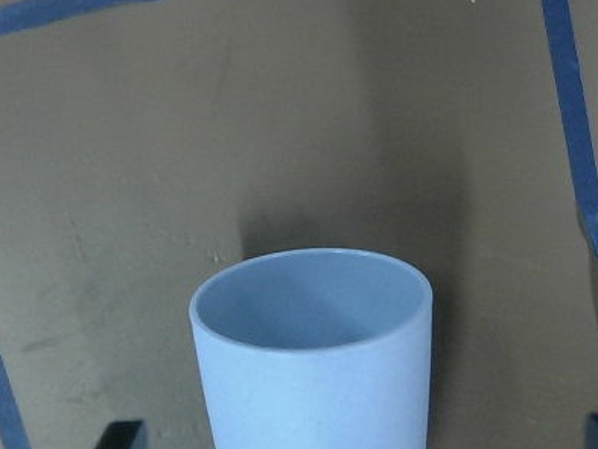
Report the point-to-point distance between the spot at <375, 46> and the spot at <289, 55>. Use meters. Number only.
0.032
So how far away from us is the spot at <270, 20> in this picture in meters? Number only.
0.252
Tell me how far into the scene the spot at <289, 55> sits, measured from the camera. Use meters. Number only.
0.255
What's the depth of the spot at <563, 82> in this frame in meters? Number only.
0.262
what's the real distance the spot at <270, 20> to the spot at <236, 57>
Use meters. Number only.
0.018
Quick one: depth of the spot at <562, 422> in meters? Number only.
0.292
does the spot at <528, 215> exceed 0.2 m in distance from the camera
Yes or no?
yes
